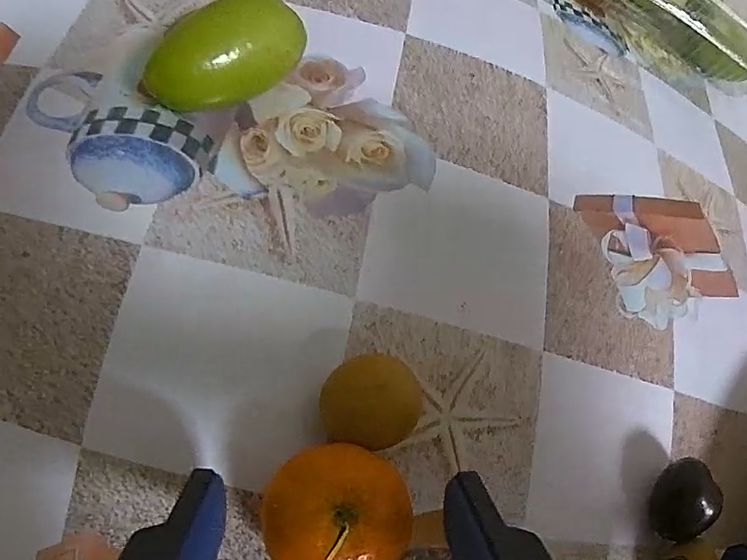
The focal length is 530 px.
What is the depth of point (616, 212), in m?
0.192
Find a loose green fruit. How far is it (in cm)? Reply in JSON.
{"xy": [227, 50], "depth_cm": 14.1}
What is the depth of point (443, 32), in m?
0.199
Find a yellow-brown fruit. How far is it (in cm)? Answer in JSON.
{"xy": [370, 403], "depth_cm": 13.1}
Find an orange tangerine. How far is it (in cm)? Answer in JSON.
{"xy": [336, 528], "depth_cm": 11.2}
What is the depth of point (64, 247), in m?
0.144
